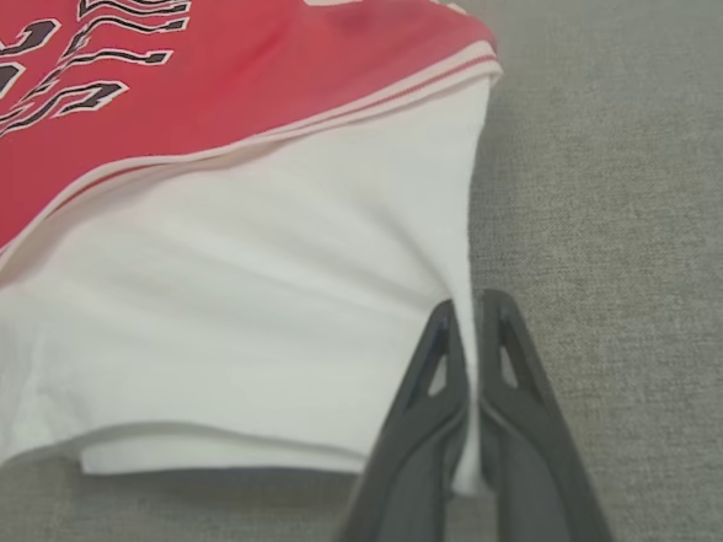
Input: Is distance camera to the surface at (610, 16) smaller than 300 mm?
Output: Yes
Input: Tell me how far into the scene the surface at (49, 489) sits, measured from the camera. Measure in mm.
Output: 163 mm
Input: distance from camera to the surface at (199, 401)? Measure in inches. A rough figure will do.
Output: 5 in
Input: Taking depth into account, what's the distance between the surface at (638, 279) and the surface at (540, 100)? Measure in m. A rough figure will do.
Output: 0.08 m
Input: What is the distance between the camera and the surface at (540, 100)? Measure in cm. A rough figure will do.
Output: 19 cm
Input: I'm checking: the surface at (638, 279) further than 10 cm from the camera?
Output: Yes
